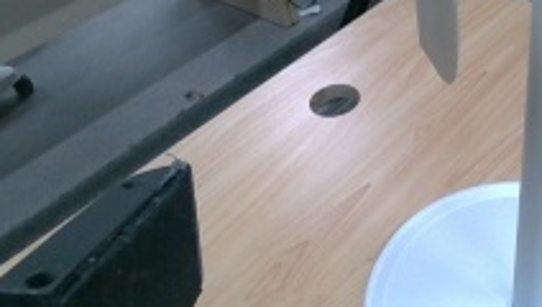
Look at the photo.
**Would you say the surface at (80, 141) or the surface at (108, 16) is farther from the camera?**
The surface at (108, 16), I'd say.

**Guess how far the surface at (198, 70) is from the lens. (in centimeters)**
That's 175.8 cm.

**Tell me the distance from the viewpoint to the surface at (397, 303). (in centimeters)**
That's 34.8 cm.

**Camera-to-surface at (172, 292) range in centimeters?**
Roughly 9.0 cm.

